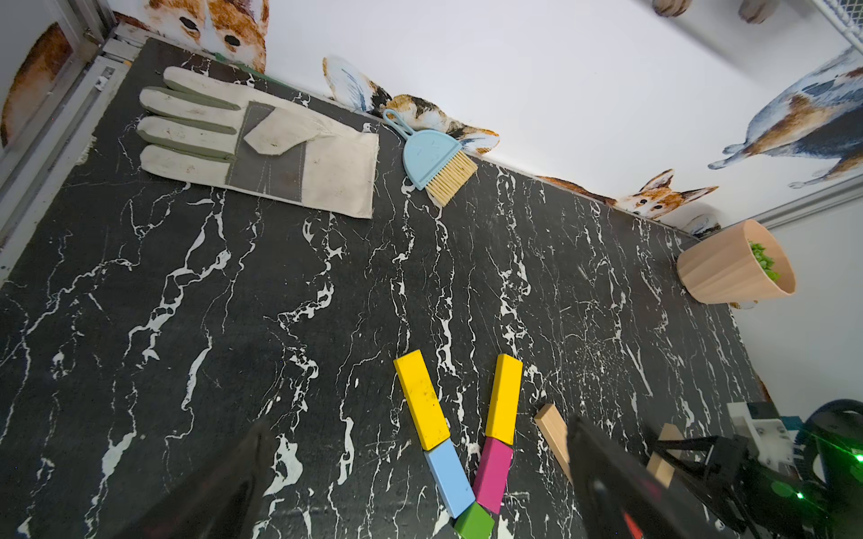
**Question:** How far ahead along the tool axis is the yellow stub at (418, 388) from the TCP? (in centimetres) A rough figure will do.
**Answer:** 17

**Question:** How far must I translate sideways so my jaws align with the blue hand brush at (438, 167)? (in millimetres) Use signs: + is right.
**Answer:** 25

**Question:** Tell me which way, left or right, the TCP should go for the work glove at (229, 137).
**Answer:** left

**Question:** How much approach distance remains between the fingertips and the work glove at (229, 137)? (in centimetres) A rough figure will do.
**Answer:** 30

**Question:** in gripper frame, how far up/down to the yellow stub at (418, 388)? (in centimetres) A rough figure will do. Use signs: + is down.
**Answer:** 17

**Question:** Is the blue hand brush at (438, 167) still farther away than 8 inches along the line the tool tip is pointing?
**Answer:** Yes

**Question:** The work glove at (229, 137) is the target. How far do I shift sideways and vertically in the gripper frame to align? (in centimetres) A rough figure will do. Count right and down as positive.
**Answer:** (-22, -5)

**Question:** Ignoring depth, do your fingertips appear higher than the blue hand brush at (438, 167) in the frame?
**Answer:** No

